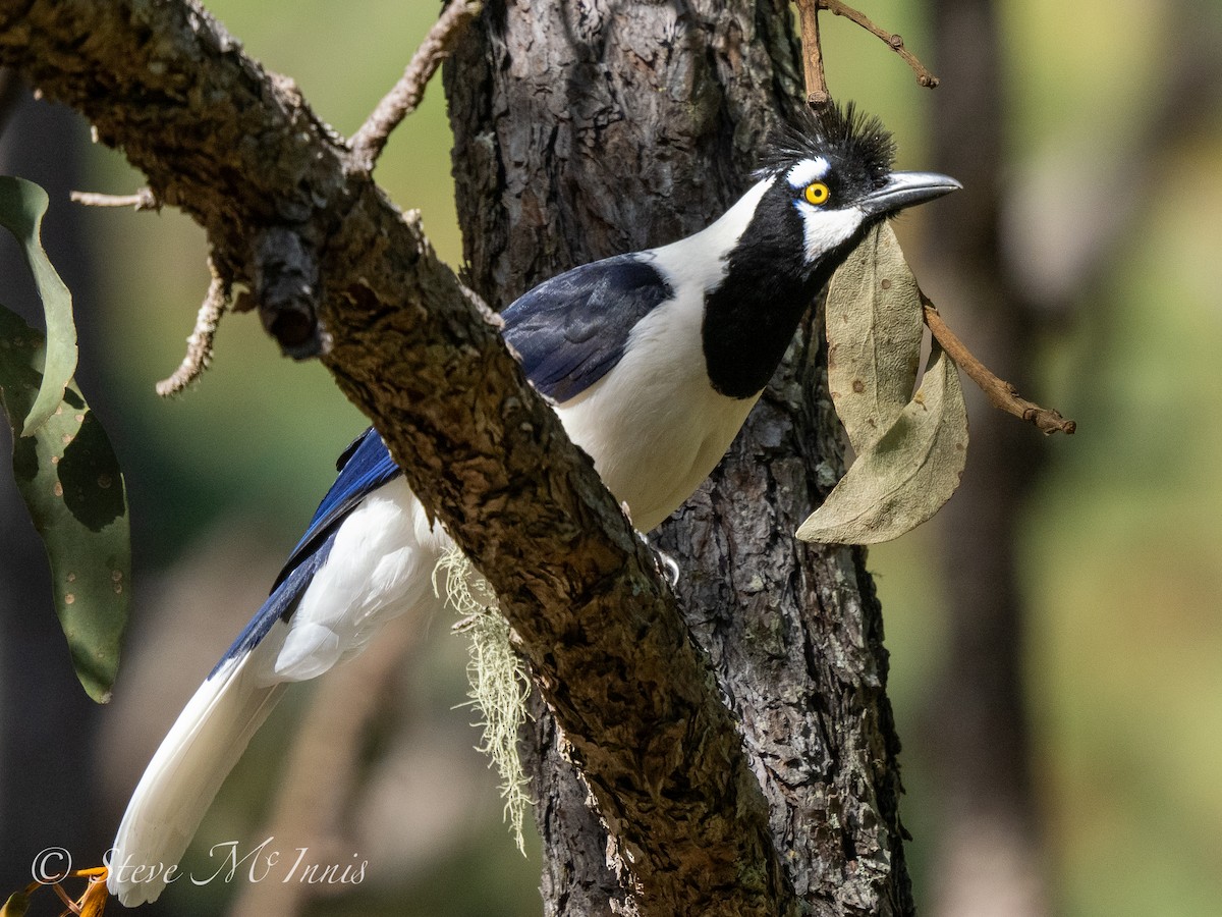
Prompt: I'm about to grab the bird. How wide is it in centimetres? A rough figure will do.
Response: To fit around the bird, the fingers should spread 8 centimeters.

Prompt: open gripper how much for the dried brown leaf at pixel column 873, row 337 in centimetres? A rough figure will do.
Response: The dried brown leaf at pixel column 873, row 337 is approximately 3 centimeters in width.

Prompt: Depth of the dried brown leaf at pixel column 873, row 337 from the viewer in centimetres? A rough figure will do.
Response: From where the picture was taken, the dried brown leaf at pixel column 873, row 337 is about 55 centimeters away.

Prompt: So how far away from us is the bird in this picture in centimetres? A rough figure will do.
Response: The depth of the bird is 57 centimeters.

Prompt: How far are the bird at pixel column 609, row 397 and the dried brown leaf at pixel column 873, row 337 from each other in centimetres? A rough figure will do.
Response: The vector from the bird at pixel column 609, row 397 to the dried brown leaf at pixel column 873, row 337 has a length of 8 centimeters.

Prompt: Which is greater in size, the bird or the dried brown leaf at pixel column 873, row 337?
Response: Size-wise, of the bird and the dried brown leaf at pixel column 873, row 337, the bigger one is the bird.

